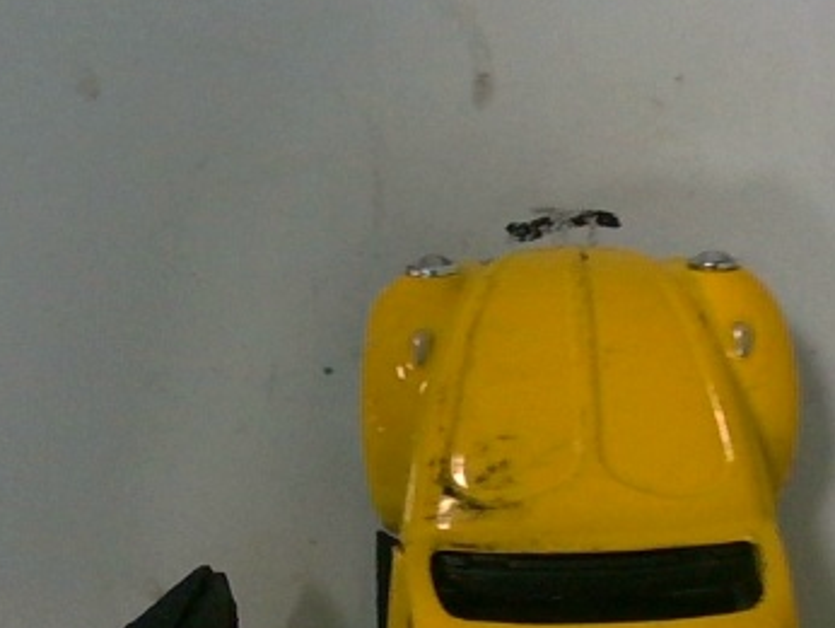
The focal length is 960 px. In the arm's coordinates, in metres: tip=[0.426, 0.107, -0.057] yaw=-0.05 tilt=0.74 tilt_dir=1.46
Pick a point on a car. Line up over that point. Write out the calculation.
Car: at (585, 590)
Where the gripper would land: (578, 575)
Gap right in the picture ~ -0.002 m
Gap up in the picture ~ -0.002 m
Picture right, in the arm's axes = (cos(yaw), sin(yaw)) = (cos(-0.05), sin(-0.05)) = (0.999, -0.050)
Picture up, in the arm's axes = (-sin(yaw), cos(yaw)) = (0.050, 0.999)
Move = gap right * picture right + gap up * picture up = -0.002 * (0.999, -0.050) + (-0.002) * (0.050, 0.999) = (-0.002, -0.002) m
New position = tip + move = (0.426, 0.107) + (-0.002, -0.002) = (0.424, 0.105) m
Distance to move = sqrt((-0.002)**2 + (-0.002)**2) = 0.003 m
Lined up before moving (within 0.02 m)? 0.003 < 0.02, so yes
